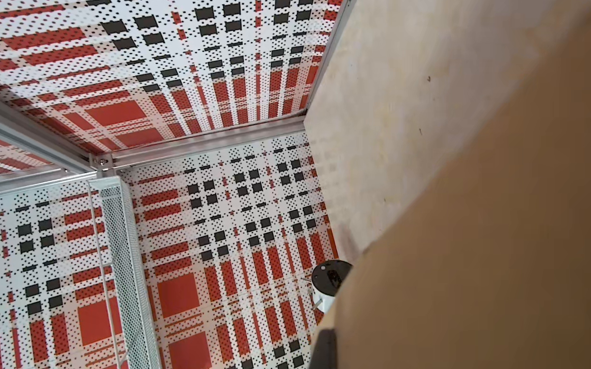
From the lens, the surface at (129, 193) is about 26.6in away.
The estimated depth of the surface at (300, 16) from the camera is 18.1in.
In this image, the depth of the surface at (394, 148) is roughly 13.5in.
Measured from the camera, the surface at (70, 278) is 27.1in away.
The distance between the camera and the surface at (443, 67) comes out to 9.3in.
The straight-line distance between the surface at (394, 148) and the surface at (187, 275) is 21.4in.
